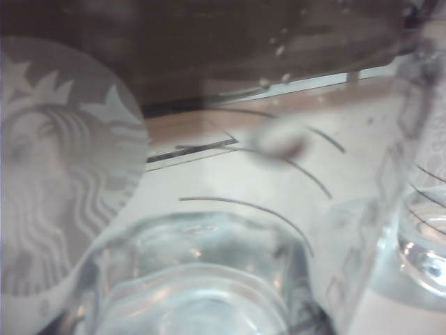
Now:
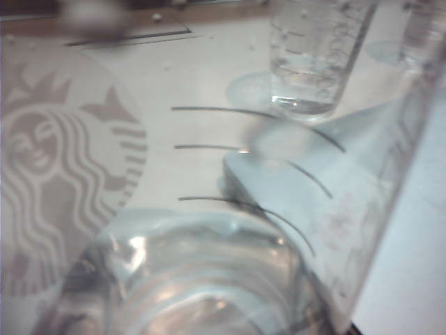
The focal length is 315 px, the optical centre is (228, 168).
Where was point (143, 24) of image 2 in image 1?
[180, 131]
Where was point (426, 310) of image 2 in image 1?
out of view
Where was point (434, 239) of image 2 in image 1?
out of view
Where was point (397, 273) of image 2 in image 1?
out of view
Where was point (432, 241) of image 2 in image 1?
out of view
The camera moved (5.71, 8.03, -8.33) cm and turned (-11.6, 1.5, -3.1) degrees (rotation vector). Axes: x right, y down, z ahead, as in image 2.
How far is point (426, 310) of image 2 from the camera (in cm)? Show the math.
Match in image 1: out of view, so can't triangulate
Depth by eye ≈ 11.6 cm
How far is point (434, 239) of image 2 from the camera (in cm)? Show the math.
Match in image 1: out of view, so can't triangulate
Depth by eye ≈ 14.2 cm
